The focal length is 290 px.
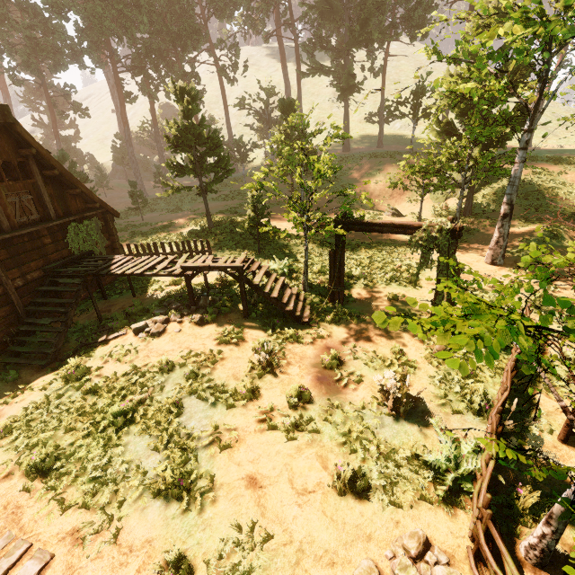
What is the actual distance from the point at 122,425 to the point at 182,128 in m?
16.3

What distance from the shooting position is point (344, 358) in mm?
8883

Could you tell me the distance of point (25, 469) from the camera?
570cm

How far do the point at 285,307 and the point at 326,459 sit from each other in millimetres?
5213

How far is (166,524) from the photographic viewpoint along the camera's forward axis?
4918mm

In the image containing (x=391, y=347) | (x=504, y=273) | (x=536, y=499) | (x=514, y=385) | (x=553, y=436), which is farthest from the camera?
(x=504, y=273)

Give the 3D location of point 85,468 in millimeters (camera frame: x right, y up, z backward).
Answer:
(-4072, -3655, -5805)

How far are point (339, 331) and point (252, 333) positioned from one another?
3.01 metres

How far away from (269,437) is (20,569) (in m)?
4.34

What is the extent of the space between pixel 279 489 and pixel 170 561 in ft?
6.44

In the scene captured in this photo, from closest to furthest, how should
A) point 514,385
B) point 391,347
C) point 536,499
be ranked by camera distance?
point 536,499 → point 514,385 → point 391,347

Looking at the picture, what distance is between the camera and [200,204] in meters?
31.0

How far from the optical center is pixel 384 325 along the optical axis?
2.24 m

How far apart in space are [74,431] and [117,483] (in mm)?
1975

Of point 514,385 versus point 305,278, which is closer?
point 514,385

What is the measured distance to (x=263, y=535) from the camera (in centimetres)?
469

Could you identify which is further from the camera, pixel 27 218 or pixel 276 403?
pixel 27 218

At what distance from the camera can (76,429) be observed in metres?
6.62

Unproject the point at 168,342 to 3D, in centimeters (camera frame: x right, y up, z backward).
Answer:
(-386, -179, -933)

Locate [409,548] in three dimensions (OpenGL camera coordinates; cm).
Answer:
(183, -392, -432)

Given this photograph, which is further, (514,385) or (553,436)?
(514,385)

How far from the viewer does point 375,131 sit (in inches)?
1854

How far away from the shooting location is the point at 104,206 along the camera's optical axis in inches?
578
